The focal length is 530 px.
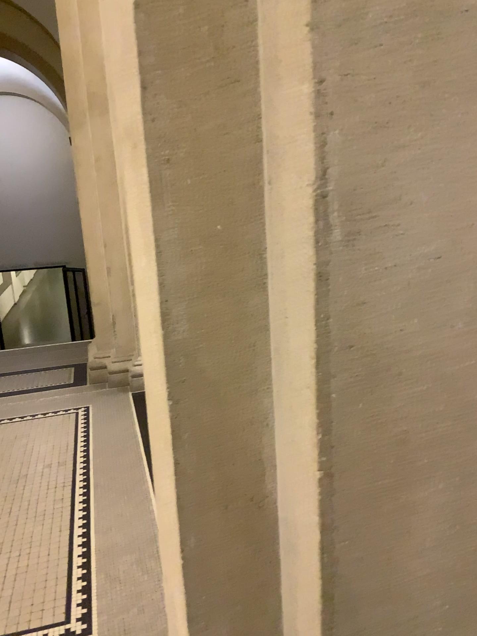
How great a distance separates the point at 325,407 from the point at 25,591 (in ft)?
6.71

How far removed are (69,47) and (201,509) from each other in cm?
442

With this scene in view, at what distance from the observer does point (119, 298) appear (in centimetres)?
459

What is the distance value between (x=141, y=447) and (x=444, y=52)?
312 centimetres

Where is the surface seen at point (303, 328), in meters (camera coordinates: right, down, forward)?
(0.09, 0.02, 0.76)

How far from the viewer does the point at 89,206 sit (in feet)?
14.8

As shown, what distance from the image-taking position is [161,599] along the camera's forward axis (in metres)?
2.06

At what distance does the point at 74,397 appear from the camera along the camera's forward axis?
4.36 m

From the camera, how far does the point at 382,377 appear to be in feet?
2.48

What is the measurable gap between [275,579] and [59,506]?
6.96 feet

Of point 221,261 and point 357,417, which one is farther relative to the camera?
point 221,261

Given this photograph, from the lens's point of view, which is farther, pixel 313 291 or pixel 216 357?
pixel 216 357

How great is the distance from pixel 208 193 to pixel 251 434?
42 cm

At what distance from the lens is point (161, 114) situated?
30.3 inches

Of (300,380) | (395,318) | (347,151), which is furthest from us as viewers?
(300,380)

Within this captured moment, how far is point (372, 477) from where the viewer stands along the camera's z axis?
0.79 meters

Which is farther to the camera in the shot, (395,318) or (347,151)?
(395,318)

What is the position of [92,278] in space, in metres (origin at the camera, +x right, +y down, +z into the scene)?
(-1.30, -0.29, 4.70)

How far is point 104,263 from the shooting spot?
15.1 ft

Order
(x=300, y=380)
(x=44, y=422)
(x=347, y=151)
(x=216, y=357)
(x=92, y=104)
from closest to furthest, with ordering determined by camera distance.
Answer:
(x=347, y=151) < (x=300, y=380) < (x=216, y=357) < (x=44, y=422) < (x=92, y=104)

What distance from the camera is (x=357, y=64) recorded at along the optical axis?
0.65 m

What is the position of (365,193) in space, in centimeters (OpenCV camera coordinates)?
(17, -15, 69)

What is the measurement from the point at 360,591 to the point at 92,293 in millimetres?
4224
